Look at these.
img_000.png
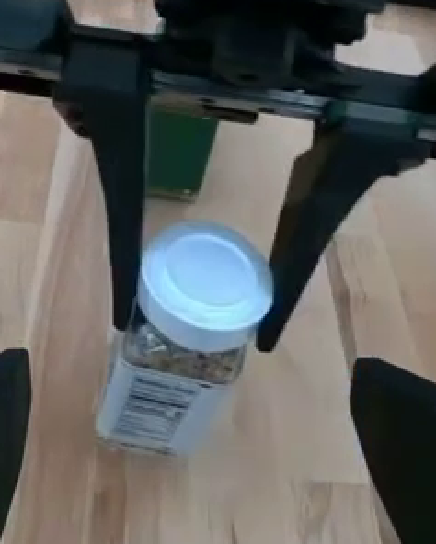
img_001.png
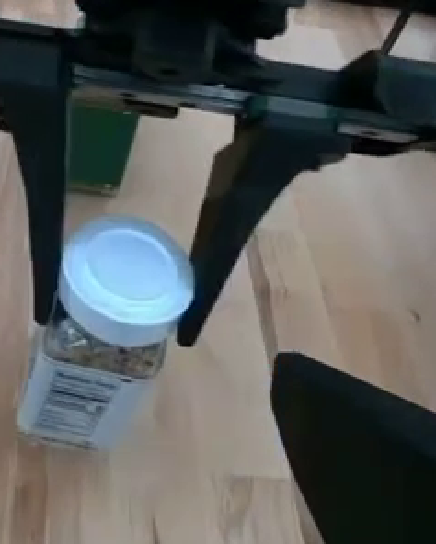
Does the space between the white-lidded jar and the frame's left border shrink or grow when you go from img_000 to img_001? shrink
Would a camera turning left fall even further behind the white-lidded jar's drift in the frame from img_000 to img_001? no
